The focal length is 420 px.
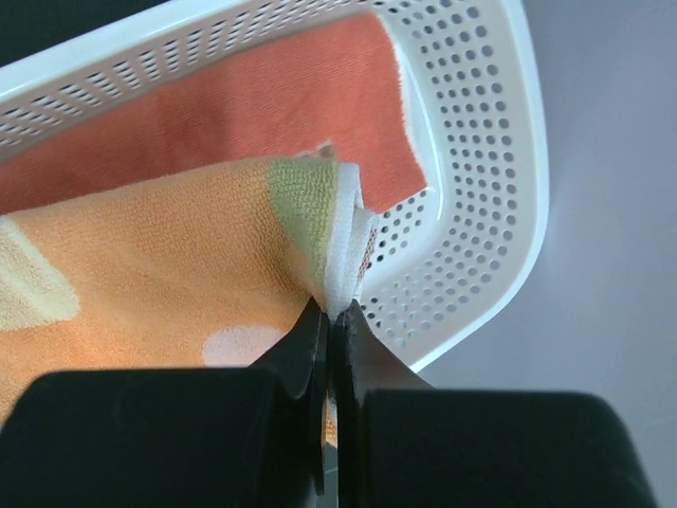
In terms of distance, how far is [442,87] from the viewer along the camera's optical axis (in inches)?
11.17

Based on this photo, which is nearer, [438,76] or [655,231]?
[655,231]

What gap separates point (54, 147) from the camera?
20.6 cm

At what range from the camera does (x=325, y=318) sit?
11.7cm

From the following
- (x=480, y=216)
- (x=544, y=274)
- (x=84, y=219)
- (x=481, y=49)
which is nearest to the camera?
(x=84, y=219)

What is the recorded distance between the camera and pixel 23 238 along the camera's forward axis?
0.508 ft

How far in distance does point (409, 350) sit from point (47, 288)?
21.6 cm

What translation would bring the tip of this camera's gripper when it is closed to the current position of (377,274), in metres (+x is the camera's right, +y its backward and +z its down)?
(0.033, -0.191, -0.001)

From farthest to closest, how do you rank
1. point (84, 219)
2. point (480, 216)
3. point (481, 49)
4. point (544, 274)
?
point (480, 216), point (544, 274), point (481, 49), point (84, 219)

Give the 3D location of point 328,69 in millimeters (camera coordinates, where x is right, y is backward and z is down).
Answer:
(-7, -250, -111)

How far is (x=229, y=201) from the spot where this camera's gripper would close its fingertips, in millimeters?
54

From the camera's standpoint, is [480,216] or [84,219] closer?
[84,219]

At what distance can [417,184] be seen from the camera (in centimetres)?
30.2

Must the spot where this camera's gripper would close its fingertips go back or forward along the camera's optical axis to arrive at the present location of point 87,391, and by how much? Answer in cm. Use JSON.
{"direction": "back", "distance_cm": 11.6}

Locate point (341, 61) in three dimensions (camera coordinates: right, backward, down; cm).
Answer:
(0.1, -25.1, -11.6)

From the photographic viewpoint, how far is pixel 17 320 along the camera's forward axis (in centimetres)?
17.2

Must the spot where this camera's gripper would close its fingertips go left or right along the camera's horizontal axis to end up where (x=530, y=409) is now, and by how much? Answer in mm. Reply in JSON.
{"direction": "right", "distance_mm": 18}

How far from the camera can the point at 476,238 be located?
324 mm

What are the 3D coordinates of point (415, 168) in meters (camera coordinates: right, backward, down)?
(0.054, -0.298, -0.061)

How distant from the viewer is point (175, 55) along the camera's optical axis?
0.189 meters

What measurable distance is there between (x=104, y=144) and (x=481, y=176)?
0.246m

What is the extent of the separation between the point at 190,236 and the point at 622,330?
0.836ft

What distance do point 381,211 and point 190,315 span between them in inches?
6.37

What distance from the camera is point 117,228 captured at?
0.159m

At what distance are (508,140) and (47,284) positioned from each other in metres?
0.268

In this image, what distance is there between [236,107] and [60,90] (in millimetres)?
92
